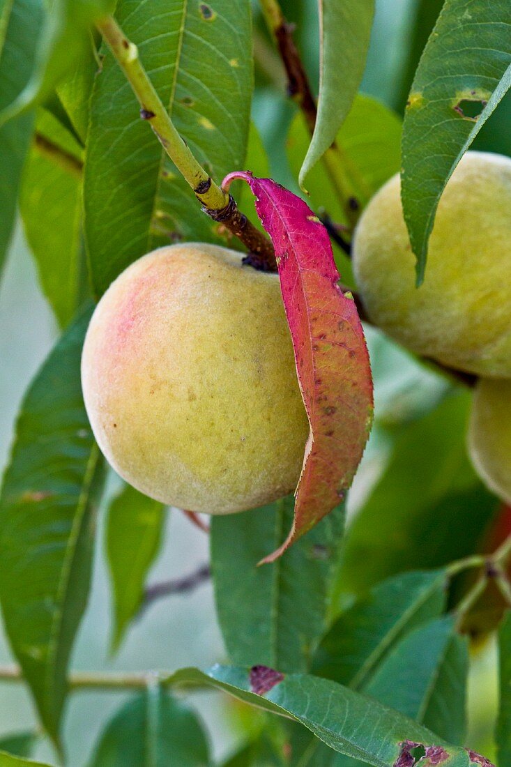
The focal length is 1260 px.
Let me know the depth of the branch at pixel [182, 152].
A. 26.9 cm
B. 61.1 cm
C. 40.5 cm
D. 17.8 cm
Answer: A
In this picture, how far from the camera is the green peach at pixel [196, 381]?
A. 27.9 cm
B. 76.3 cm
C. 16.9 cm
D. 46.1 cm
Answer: A
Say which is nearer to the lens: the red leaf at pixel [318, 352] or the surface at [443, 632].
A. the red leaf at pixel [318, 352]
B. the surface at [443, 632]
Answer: A
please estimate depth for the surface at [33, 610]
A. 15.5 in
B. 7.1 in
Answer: A
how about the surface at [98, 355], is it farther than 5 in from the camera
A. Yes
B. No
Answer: A
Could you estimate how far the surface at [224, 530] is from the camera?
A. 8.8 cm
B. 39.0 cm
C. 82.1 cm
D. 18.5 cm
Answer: B
